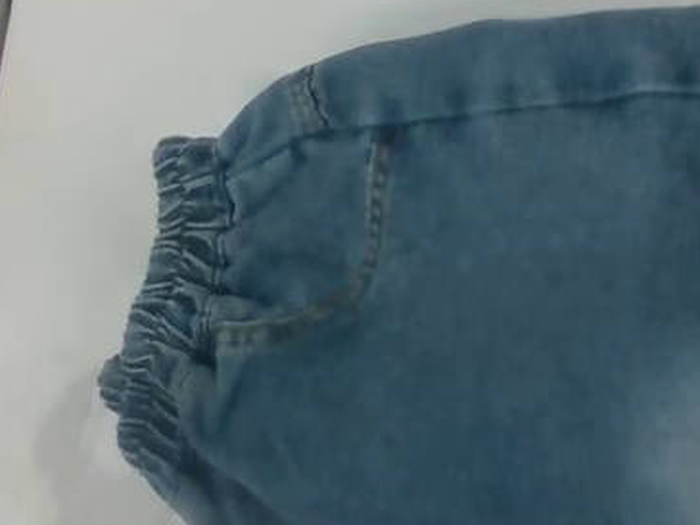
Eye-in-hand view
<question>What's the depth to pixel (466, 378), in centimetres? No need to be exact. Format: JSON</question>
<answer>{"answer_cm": 37}</answer>
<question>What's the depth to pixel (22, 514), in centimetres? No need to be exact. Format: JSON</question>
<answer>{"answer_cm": 68}</answer>
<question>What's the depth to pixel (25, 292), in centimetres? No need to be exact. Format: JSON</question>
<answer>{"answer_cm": 68}</answer>
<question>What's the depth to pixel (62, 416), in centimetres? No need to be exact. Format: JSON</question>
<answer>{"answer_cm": 64}</answer>
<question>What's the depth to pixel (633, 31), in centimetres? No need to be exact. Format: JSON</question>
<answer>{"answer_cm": 34}</answer>
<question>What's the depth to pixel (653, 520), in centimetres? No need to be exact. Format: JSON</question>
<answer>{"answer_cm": 32}</answer>
